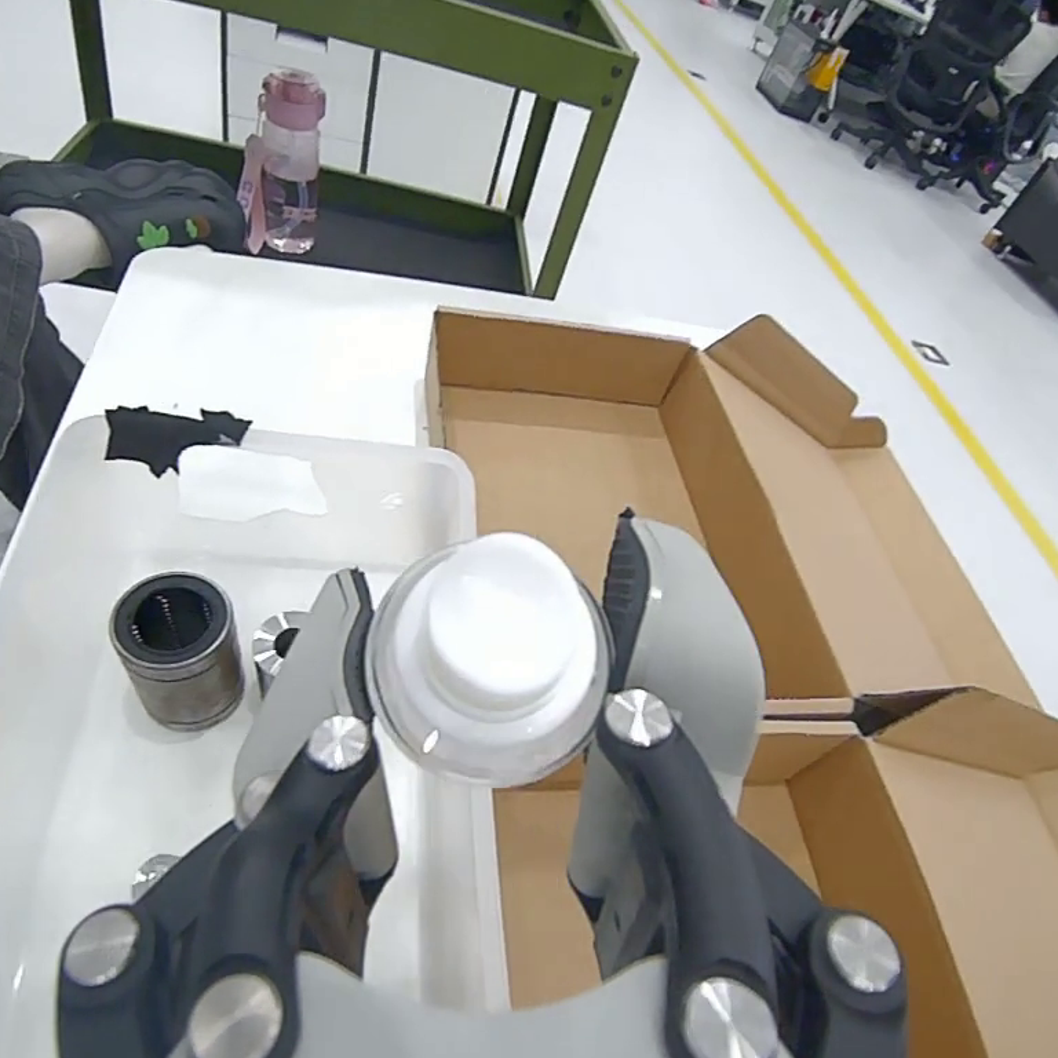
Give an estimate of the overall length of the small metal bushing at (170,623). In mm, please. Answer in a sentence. Physically, the small metal bushing at (170,623) is about 78 mm in length.
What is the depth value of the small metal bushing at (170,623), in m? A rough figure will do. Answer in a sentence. The z-distance from the camera to the small metal bushing at (170,623) is 0.32 m.
